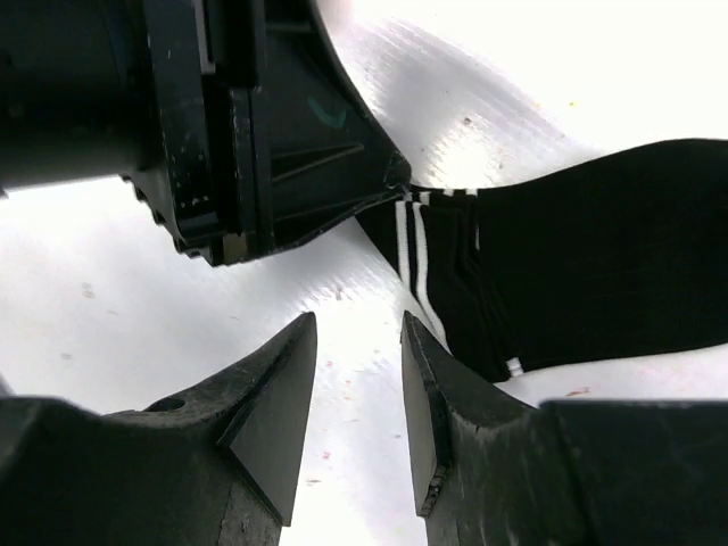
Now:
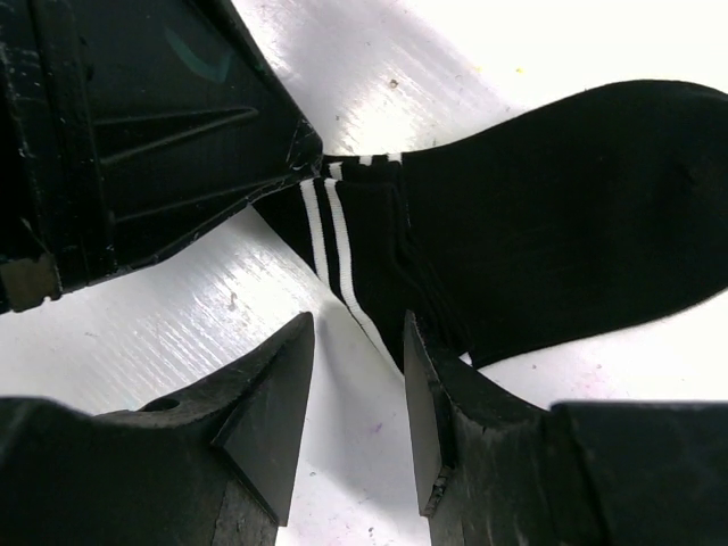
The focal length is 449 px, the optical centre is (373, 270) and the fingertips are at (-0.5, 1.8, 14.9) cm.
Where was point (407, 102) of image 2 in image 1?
[478, 135]
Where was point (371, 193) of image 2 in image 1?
[444, 216]
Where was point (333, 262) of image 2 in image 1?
[414, 270]
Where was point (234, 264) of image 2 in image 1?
[341, 266]
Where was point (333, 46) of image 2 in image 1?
[419, 95]
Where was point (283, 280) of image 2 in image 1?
[376, 281]
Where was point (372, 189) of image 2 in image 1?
[445, 212]
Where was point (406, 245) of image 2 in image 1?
[469, 261]
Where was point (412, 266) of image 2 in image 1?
[471, 279]
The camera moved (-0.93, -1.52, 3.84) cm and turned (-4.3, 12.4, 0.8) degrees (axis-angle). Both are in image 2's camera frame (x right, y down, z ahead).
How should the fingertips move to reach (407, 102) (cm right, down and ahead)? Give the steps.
Match in image 1: (478, 135)
Lens distortion: small
With the camera's turn undone = (478, 135) rotated by (4.3, -12.4, -0.8) degrees = (378, 101)
Parallax in x = 378 - 407 = -29 px
Pixels from centre = 378 - 373 = 5 px
Depth = (focal length * move right - pixels from centre * move ahead) / parallax = (449 * (-0.93) - 5 * 3.84) / (-29) = (-417.57 - 19.2) / (-29) = -436.77 / (-29) = 15.1 cm
Right of the camera = (x - centre x) * depth / focal length = (407 - 373) * 15.1 / 449 = 1.1 cm
Down from the camera = (y - centre y) * depth / focal length = (102 - 270) * 15.1 / 449 = -5.6 cm
Offset = (right, down, depth) - fingertips = (1.1, -5.6, 15.1) - (-0.5, 1.8, 14.9) = (1.6, -7.4, 0.2) cm
Is that point where the fingertips would close? no
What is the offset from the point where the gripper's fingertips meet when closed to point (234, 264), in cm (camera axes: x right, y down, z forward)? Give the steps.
Match in image 1: (341, 266)
Lens distortion: small
With the camera's turn undone = (341, 266) rotated by (4.3, -12.4, -0.8) degrees = (240, 232)
Parallax in y = 232 - 264 = -32 px
Pixels from centre = 232 - 270 = -38 px
Depth = (focal length * move down - pixels from centre * move ahead) / parallax = (449 * (-1.52) - (-38) * 3.84) / (-32) = (-682.48 - (-145.92)) / (-32) = -536.56 / (-32) = 16.8 cm
Right of the camera = (x - centre x) * depth / focal length = (234 - 373) * 16.8 / 449 = -5.2 cm
Down from the camera = (y - centre y) * depth / focal length = (264 - 270) * 16.8 / 449 = -0.2 cm
Offset = (right, down, depth) - fingertips = (-5.2, -0.2, 16.8) - (-0.5, 1.8, 14.9) = (-4.7, -2.0, 1.9) cm
Is that point where the fingertips would close? no
